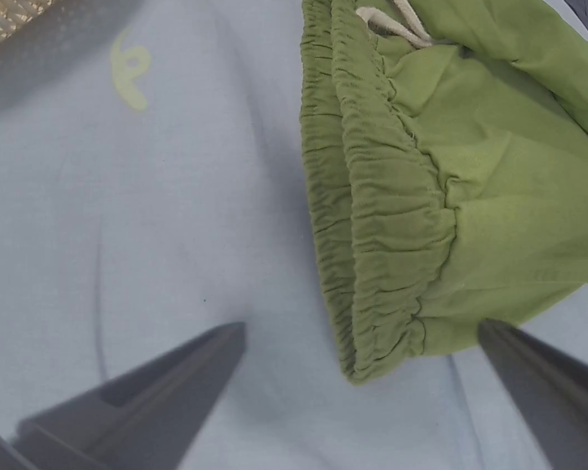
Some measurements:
Q1. Which sits in front relative to the camera, the point at (x=431, y=42) or the point at (x=167, y=325)?
A1. The point at (x=167, y=325)

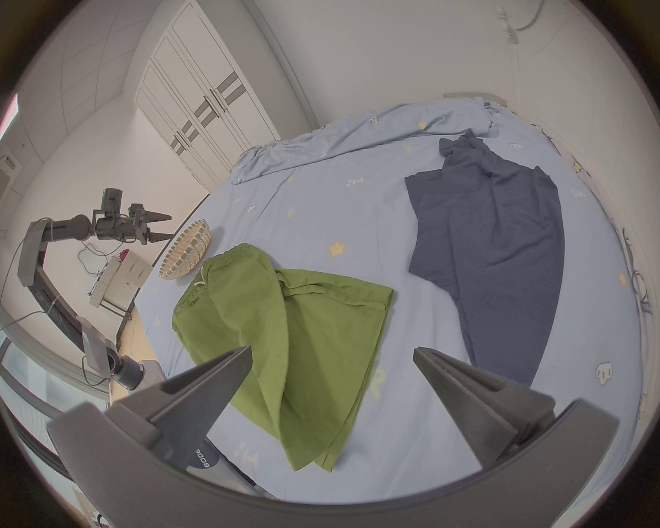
Q2. Which sits in front relative to the camera, the point at (x=331, y=296) or the point at (x=178, y=287)?
A2. The point at (x=331, y=296)

